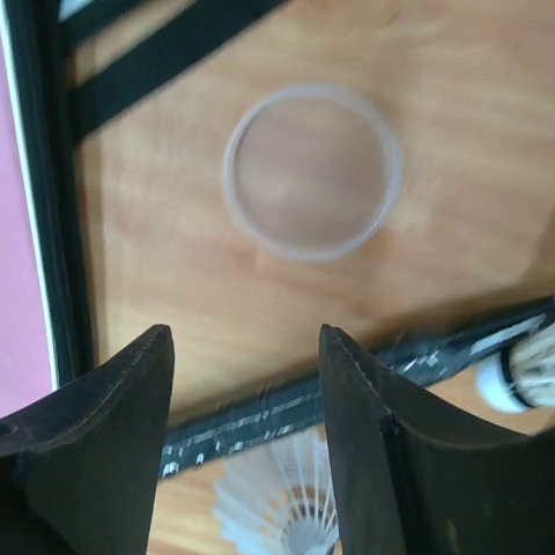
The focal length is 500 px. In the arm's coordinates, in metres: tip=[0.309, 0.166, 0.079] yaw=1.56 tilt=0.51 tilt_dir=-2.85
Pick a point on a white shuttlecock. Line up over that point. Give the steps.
White shuttlecock: pixel (276, 503)
Going straight down, the gripper lands at: (259, 258)
Offset right in the picture ≈ 0.009 m
Offset up in the picture ≈ -0.139 m
Picture right, in the arm's axes = (cos(yaw), sin(yaw)) = (cos(1.56), sin(1.56)) = (0.011, 1.000)
Picture up, in the arm's axes = (-sin(yaw), cos(yaw)) = (-1.000, 0.011)
Move = offset right * picture right + offset up * picture up = 0.009 * (0.011, 1.000) + (-0.139) * (-1.000, 0.011) = (0.139, 0.007) m
Target = tip + move = (0.309, 0.166) + (0.139, 0.007) = (0.448, 0.173) m
Length of the move = sqrt(0.139^2 + 0.007^2) = 0.139 m
Already lined up (within 0.02 m)? 0.139 >= 0.02, so no
